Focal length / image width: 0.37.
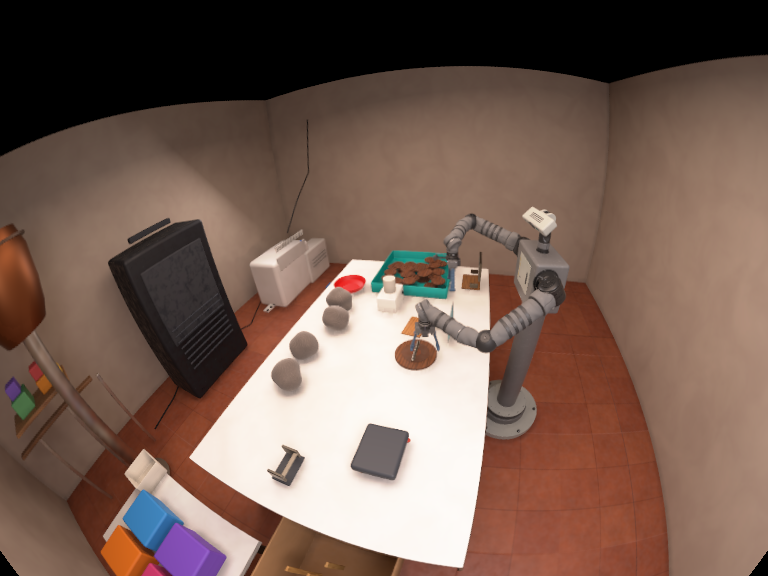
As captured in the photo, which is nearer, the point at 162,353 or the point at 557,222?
the point at 162,353

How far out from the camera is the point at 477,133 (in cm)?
281.0

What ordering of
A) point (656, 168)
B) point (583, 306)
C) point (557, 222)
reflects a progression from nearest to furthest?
point (656, 168) < point (583, 306) < point (557, 222)

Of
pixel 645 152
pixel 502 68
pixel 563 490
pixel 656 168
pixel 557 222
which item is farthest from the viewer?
pixel 557 222

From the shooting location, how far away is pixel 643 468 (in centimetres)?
109.0

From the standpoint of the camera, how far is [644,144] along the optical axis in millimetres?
1549

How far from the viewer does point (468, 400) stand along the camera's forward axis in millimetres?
1187

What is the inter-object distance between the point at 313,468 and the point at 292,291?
107.21 inches

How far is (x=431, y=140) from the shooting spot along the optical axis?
9.914ft

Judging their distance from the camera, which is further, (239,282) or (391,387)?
(239,282)

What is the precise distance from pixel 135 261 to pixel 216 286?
0.868 metres

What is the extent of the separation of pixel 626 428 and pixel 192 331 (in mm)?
3692

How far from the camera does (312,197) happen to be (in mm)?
3899

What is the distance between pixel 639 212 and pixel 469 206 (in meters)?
2.048

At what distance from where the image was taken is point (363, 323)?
176.8cm

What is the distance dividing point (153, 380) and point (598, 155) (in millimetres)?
5629

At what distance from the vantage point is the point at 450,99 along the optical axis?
268.5cm

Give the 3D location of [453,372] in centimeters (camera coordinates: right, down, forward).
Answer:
(35.3, 42.9, 134.9)

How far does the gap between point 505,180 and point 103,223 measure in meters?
4.268

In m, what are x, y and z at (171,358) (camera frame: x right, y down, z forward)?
(-1.779, 0.590, 1.825)

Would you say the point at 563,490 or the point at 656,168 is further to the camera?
the point at 656,168

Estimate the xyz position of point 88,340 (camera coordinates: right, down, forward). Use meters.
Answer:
(-2.603, 0.462, 1.445)

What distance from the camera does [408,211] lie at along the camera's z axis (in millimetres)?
3597
